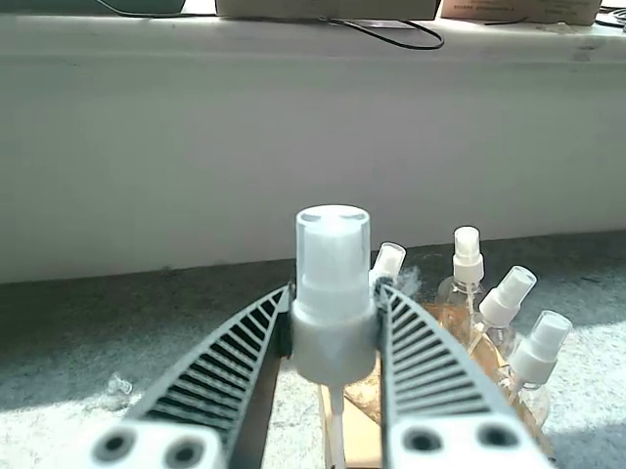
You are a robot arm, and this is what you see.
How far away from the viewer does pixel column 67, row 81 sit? Roughly 0.384 m.
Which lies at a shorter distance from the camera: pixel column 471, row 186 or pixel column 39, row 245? Pixel column 39, row 245.
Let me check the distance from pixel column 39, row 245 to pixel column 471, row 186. Roughly 0.494 m.
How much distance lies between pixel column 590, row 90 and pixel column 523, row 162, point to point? Roughly 0.106 m.
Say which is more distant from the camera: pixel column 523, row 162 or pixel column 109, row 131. Pixel column 523, row 162.
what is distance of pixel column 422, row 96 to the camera Roughly 0.466 m.
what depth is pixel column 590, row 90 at Roughly 0.513 m.
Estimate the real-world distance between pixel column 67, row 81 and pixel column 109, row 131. Roughly 0.052 m.
